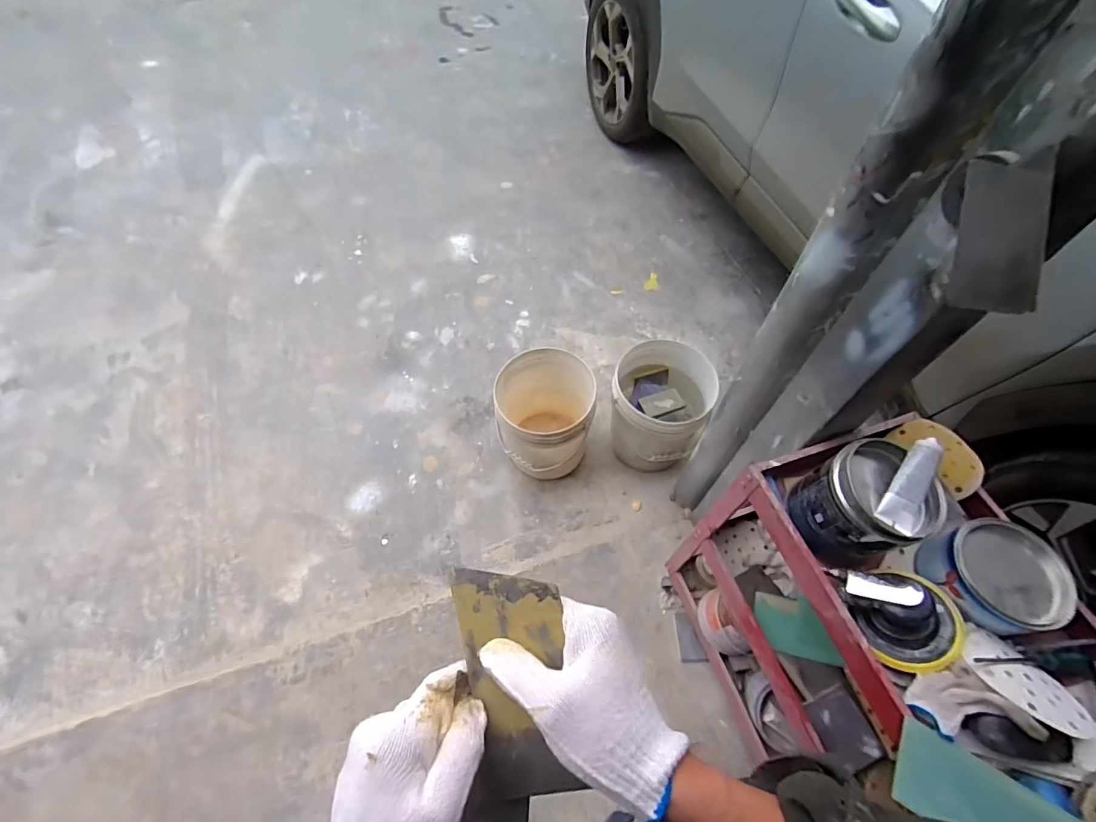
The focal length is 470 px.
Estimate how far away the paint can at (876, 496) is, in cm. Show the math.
Edges: (785, 505), (948, 506)
Actual span ≈ 25.3 cm
Apparent span = √((948 − 785)² + (506 − 505)²) = 163 px
Depth = focal length × actual span ÷ apparent span = 470 × 25.3 ÷ 163 = 73.0 cm
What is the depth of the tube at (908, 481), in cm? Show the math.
Edges: (937, 440), (888, 528)
Actual span ≈ 14.2 cm
Apparent span = √((937 − 888)² + (528 − 440)²) = 101 px
Depth = focal length × actual span ÷ apparent span = 470 × 14.2 ÷ 101 = 66.1 cm
